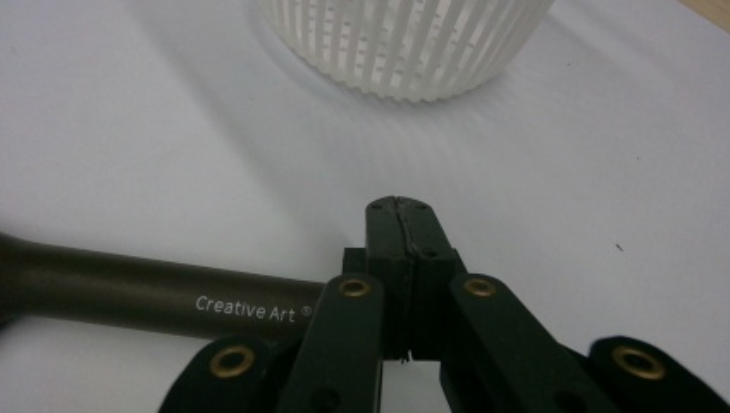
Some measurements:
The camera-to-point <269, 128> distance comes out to 5.6 inches.
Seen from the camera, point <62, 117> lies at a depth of 5.2 inches.
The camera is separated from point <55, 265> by 3.8 inches.
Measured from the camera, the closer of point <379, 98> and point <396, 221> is point <396, 221>.
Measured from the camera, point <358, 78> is 5.6 inches away.
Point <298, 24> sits 5.7 inches from the camera.
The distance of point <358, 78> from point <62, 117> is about 4.2 inches.
